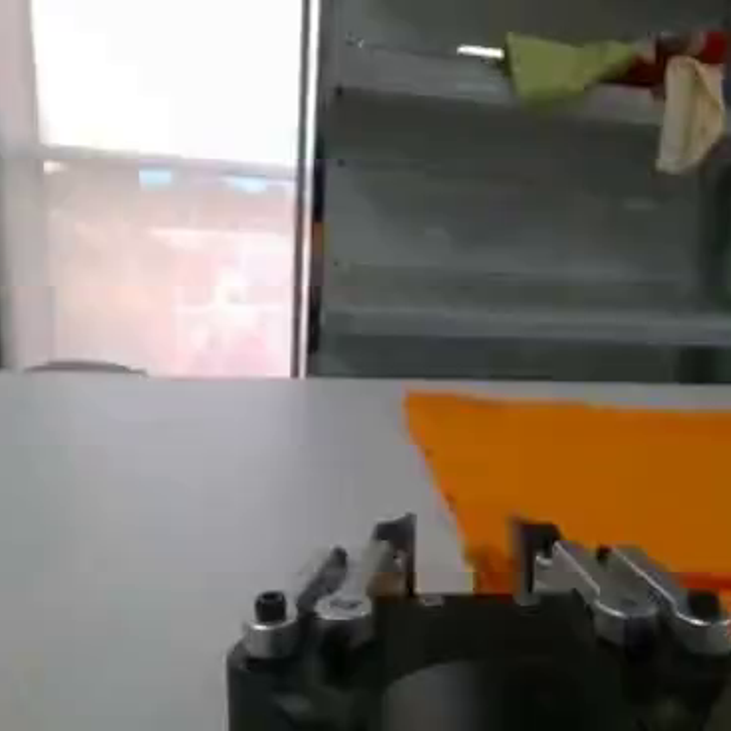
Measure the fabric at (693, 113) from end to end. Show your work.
Real span ≈ 15.9 cm
Opposite edges: (687, 169), (700, 65)
Span in the image = √((700 - 687)² + (169 - 65)²) = 105 px
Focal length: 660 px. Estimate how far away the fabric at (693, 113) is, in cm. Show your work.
Distance = focal length · real span / span in the image = 660 · 15.9 / 105 = 99.9 cm
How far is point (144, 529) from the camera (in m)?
0.27
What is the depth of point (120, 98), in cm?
137.5
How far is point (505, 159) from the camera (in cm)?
136.0
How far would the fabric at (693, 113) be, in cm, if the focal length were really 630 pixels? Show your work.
Distance = focal length · real span / span in the image = 630 · 15.9 / 105 = 95.4 cm
